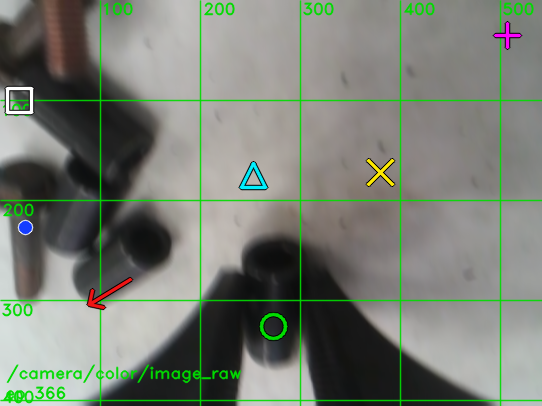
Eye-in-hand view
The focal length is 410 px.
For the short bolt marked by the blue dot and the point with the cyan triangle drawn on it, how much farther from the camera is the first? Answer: approximately 3 cm
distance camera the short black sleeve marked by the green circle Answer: approximately 11 cm
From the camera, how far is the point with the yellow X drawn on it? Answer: approximately 10 cm
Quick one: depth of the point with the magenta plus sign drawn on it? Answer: approximately 8 cm
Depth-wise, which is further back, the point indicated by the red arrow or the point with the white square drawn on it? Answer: the point indicated by the red arrow
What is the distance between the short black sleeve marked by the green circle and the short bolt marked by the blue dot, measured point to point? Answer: approximately 10 cm
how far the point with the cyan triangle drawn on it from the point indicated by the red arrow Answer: approximately 10 cm
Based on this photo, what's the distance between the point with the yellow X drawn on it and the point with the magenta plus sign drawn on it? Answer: approximately 4 cm
